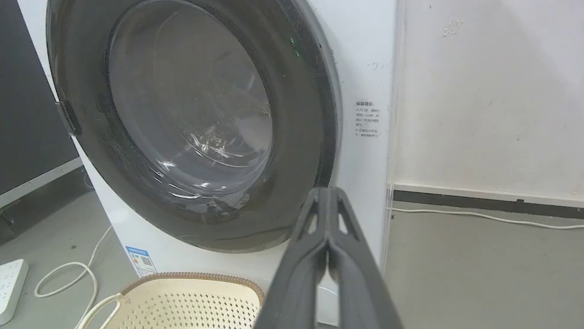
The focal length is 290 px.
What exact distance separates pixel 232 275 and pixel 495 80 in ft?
2.66

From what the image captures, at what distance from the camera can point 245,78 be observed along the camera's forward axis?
45.6 cm

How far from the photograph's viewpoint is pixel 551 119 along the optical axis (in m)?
0.70

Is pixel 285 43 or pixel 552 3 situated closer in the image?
pixel 285 43

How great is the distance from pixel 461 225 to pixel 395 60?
718 millimetres

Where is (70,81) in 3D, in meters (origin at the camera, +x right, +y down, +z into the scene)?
(-0.356, -0.133, 0.494)

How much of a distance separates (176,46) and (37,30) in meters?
0.25

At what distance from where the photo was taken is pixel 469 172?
2.750ft

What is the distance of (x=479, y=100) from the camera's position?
74.9cm

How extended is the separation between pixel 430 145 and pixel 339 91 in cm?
62.2

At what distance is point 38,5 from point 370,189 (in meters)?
0.59

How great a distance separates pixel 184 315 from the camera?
24.54 inches

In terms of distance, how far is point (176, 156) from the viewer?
577 millimetres

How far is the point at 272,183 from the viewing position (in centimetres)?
41.8

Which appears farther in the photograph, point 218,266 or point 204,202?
point 218,266

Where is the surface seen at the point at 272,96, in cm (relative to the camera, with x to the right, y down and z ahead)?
(-2.4, -8.4, 36.7)

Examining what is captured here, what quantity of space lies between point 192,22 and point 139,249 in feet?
1.72

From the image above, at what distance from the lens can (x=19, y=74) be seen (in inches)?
40.21

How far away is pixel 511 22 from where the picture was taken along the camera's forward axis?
65.2cm

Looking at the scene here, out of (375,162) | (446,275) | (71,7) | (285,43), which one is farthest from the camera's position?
(446,275)

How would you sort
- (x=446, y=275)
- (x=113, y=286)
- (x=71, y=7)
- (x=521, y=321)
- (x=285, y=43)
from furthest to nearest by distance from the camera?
1. (x=113, y=286)
2. (x=446, y=275)
3. (x=521, y=321)
4. (x=71, y=7)
5. (x=285, y=43)

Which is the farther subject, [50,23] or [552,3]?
[552,3]

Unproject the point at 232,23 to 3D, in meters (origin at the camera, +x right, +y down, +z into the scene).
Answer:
(-0.070, -0.167, 0.355)
